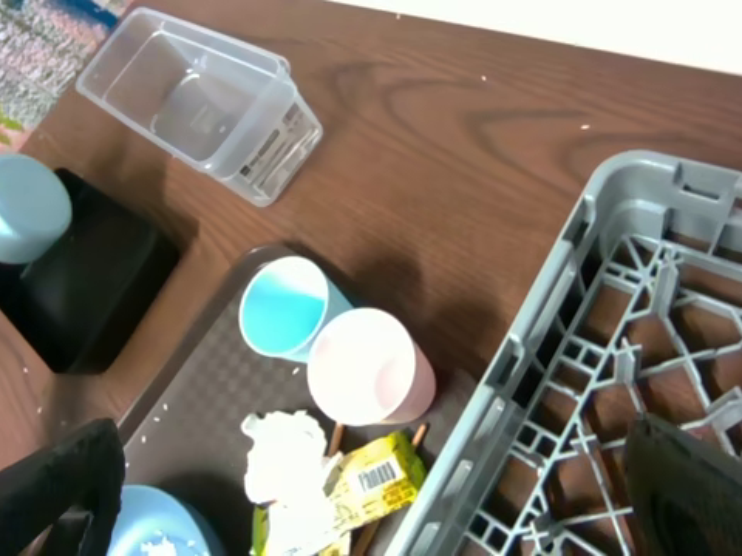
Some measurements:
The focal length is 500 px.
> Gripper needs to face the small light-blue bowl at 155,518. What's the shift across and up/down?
left by 19.1 cm / down by 29.7 cm
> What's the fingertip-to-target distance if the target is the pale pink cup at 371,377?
about 27.0 cm
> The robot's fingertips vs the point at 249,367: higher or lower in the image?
lower
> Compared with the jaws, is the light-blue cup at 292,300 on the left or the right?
left
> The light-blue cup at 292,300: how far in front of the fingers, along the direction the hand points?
about 28.9 cm
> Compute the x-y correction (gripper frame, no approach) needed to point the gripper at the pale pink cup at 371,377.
left by 0.4 cm / down by 14.6 cm
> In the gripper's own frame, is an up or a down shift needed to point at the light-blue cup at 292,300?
down
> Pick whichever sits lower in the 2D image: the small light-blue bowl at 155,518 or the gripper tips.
the small light-blue bowl at 155,518
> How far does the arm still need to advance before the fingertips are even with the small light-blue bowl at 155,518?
about 22.9 cm
